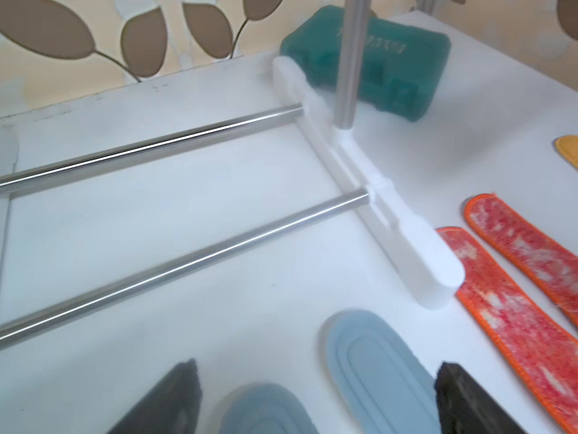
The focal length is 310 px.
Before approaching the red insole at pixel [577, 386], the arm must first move twenty-one centimetres right and fourteen centimetres down.
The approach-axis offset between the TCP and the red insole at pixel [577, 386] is nine centimetres.
